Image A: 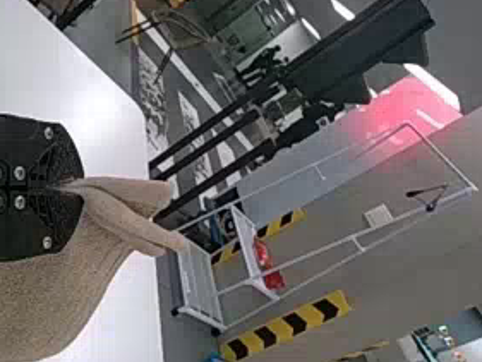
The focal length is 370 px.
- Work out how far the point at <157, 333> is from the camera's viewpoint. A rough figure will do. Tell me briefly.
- 0.5 meters.
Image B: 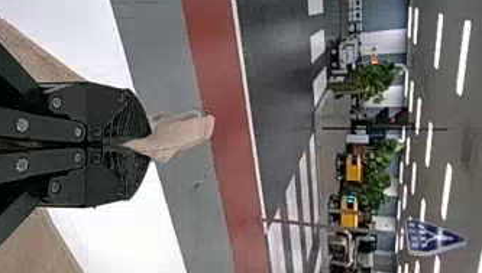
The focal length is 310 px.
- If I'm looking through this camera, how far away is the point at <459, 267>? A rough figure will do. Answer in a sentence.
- The point at <459, 267> sits about 5.3 meters away.
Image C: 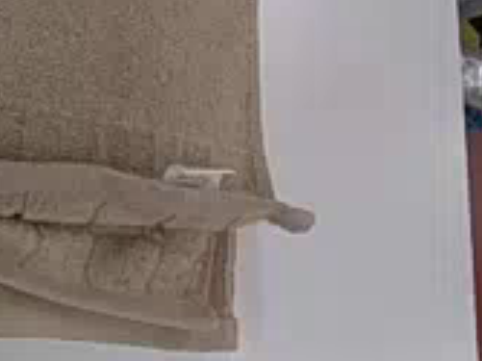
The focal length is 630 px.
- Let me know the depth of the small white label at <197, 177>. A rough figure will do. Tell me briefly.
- Close to 0.3 meters.
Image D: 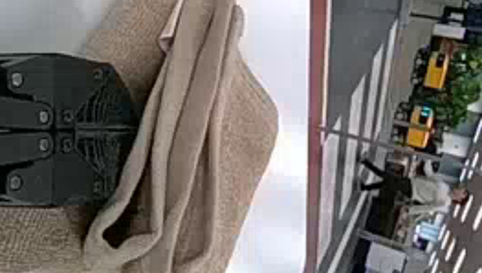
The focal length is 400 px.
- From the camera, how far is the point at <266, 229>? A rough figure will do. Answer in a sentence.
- The depth is 0.6 meters.
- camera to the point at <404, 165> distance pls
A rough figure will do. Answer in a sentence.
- I'd estimate 8.1 meters.
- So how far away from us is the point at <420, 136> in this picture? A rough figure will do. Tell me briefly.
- Maybe 7.7 meters.
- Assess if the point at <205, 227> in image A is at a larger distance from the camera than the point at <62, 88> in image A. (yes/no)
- yes
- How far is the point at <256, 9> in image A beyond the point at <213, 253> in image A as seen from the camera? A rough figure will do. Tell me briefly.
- About 3.4 meters further away.
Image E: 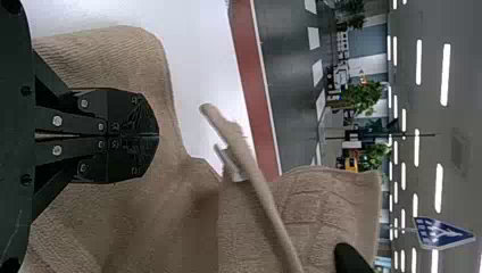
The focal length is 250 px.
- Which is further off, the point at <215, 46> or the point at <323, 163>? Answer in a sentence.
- I think the point at <323, 163>.
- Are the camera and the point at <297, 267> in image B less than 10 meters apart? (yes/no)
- yes
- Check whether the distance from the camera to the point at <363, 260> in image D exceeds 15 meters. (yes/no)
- no
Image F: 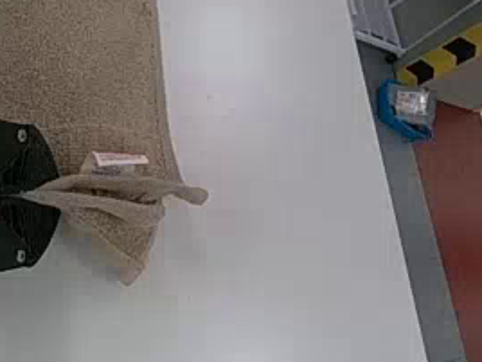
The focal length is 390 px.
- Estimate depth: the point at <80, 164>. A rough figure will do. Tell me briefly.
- Estimated at 0.2 meters.
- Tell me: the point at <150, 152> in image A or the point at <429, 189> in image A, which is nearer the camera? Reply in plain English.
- The point at <429, 189> in image A, by the look of it.
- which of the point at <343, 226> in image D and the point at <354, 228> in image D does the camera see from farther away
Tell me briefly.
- The point at <354, 228> in image D, by depth.
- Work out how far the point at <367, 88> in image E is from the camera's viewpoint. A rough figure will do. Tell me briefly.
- 8.7 meters or so.
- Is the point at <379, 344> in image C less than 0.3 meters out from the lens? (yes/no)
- no
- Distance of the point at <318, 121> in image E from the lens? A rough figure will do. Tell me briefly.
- Estimated at 6.7 meters.
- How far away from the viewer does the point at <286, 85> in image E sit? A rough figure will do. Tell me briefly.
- About 4.0 meters from the camera.
